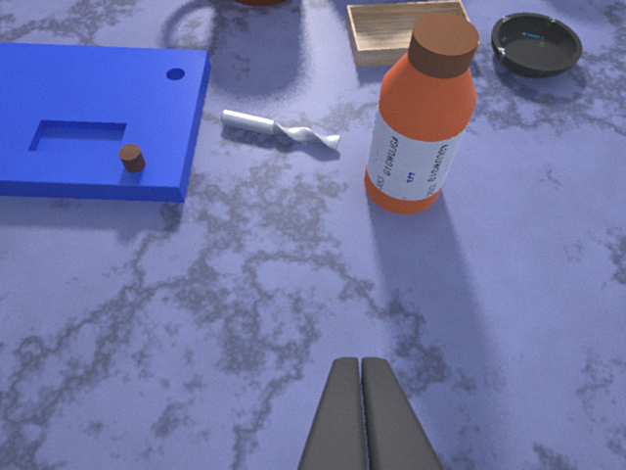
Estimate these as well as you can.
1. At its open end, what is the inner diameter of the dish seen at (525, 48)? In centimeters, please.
6 cm.
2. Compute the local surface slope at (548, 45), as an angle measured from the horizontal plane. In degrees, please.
1°.
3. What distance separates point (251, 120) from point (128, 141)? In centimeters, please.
8 cm.
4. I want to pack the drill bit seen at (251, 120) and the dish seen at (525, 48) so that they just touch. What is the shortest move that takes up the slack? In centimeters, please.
14 cm.
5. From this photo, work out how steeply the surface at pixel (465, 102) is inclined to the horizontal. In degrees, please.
62°.
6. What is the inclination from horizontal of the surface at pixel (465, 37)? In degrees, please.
0°.
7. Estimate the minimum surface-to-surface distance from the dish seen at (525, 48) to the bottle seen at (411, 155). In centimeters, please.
11 cm.
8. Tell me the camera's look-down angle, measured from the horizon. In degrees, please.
59°.
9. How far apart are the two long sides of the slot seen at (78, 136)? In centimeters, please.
3 cm.
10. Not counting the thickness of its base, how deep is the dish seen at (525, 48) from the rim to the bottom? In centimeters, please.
1 cm.
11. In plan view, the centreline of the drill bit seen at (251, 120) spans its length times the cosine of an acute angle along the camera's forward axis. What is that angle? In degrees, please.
77°.
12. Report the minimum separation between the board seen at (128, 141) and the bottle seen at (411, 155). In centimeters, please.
11 cm.
